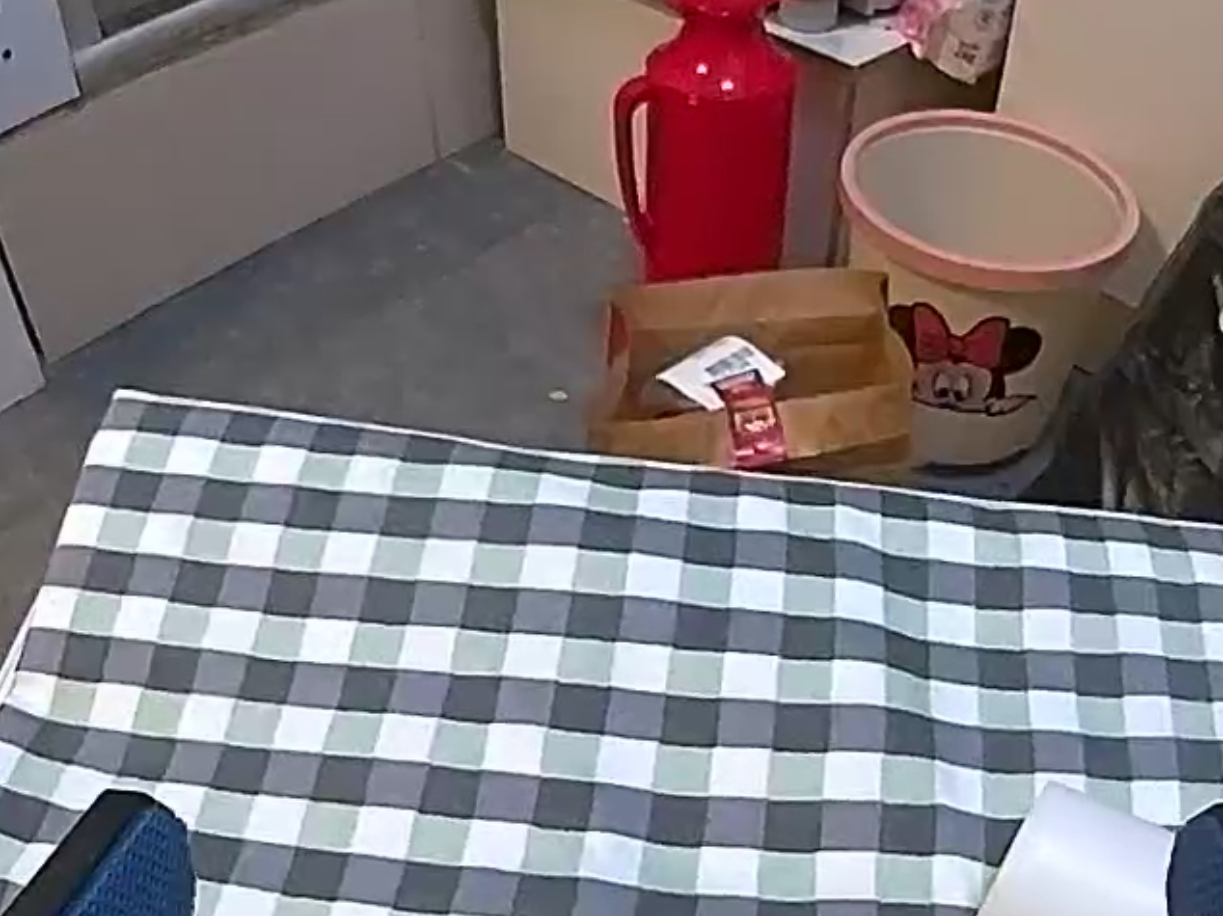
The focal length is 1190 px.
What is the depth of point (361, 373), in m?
1.064
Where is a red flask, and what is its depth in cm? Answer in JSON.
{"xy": [718, 89], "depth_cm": 85.8}
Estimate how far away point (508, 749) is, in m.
0.206
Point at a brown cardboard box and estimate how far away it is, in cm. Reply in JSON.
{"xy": [845, 404], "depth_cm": 67.6}
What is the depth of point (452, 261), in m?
1.186
